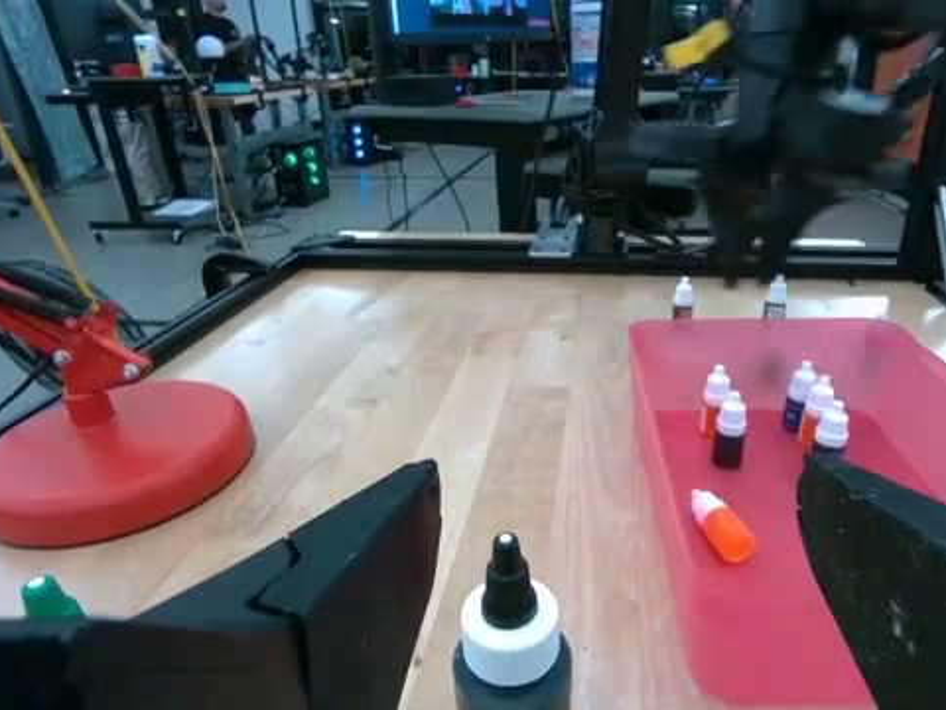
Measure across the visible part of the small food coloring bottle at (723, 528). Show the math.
Real size ≈ 4.6 cm
Endpoints: (695, 489), (745, 557)
Size in the image = √((745 - 695)² + (557 - 489)²) = 84 px
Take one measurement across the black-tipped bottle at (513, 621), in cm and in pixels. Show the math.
Real size ≈ 2.7 cm
Endpoints: (462, 621), (556, 621)
Size in the image = 556 - 462 = 94 px
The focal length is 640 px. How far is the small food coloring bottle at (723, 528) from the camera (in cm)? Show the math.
Distance from the camera = focal length × real size / size in the image = 640 × 4.6 / 84 = 35.0 cm
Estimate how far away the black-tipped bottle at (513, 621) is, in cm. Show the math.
Distance from the camera = focal length × real size / size in the image = 640 × 2.7 / 94 = 18.4 cm
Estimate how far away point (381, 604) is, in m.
0.079
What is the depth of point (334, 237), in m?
0.870
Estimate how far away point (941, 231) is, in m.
0.711
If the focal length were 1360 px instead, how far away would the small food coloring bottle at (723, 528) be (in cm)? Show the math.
Distance from the camera = focal length × real size / size in the image = 1360 × 4.6 / 84 = 74.5 cm
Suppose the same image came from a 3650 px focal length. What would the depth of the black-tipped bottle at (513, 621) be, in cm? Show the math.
Distance from the camera = focal length × real size / size in the image = 3650 × 2.7 / 94 = 104.8 cm
